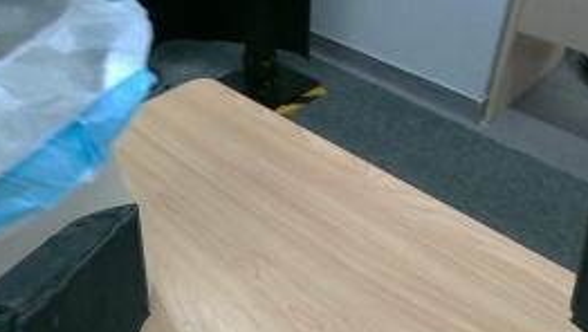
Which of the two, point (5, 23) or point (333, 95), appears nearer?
point (5, 23)

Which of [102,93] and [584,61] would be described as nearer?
[102,93]

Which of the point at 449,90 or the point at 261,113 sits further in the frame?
the point at 449,90

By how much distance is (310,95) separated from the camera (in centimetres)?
178.1

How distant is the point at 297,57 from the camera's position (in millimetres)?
1996

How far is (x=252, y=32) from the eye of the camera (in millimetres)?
1662

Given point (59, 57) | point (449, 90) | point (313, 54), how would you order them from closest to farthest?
point (59, 57) < point (449, 90) < point (313, 54)

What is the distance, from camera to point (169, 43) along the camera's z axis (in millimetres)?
2012

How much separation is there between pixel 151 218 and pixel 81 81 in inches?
10.62

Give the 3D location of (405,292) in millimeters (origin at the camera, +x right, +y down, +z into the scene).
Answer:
(93, 106, 400)

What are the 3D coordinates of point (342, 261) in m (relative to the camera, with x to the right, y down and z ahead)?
(0.043, 0.085, 0.428)

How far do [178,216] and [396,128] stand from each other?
1.226 m

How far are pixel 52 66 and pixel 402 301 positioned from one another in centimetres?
30.3

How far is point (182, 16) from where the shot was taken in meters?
1.797

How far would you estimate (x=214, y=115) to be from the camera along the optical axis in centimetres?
61.5

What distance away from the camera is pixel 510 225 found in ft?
4.109

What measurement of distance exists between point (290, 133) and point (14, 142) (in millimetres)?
391

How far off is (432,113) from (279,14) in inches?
24.07

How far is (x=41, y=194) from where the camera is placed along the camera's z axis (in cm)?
20.1

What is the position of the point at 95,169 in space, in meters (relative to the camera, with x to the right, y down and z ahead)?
(-0.088, 0.002, 0.220)

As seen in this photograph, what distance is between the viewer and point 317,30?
6.478 feet

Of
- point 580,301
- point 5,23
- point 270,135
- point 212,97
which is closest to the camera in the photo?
point 580,301

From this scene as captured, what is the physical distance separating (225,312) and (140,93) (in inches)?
8.60
